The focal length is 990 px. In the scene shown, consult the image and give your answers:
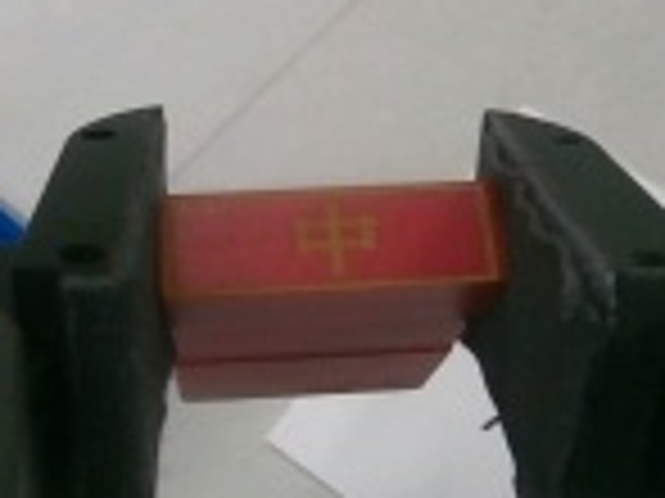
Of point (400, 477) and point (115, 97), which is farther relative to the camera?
point (115, 97)

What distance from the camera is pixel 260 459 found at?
0.189m

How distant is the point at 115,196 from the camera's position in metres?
0.092

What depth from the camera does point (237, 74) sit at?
0.773 feet

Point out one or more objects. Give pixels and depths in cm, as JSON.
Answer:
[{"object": "held block", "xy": [332, 278], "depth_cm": 10.1}]

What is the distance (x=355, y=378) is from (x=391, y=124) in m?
0.119

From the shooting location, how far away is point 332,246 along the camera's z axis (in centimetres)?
10.2

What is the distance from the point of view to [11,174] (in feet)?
0.702

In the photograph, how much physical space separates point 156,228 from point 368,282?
22mm

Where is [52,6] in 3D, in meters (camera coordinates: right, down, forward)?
(-0.070, -0.060, 0.239)

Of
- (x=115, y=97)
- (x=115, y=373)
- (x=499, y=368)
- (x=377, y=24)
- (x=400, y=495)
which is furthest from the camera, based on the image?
(x=377, y=24)

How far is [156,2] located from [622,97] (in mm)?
117

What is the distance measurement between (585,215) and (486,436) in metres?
0.115

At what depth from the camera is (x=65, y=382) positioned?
8.1cm

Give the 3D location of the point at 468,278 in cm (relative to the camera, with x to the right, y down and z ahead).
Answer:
(1.4, 0.3, 10.3)

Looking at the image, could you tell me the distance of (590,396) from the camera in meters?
0.086

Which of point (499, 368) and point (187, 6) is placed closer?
point (499, 368)

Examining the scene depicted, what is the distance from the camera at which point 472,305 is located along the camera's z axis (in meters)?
0.108
